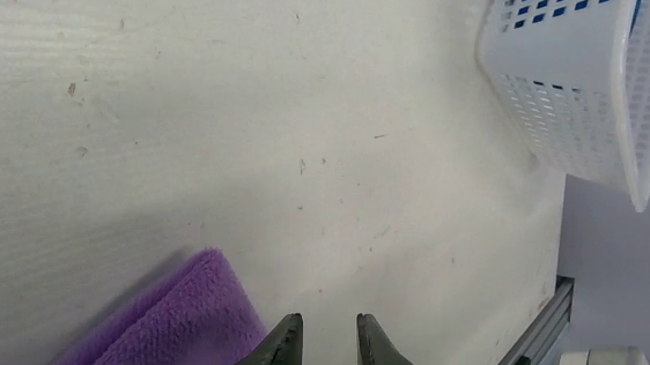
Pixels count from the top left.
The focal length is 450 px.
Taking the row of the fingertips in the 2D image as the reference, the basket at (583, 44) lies above it.
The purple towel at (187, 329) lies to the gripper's left.
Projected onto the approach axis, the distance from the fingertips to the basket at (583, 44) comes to 17.8 centimetres.
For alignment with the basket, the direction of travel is right.
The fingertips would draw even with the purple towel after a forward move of 1.0 centimetres.
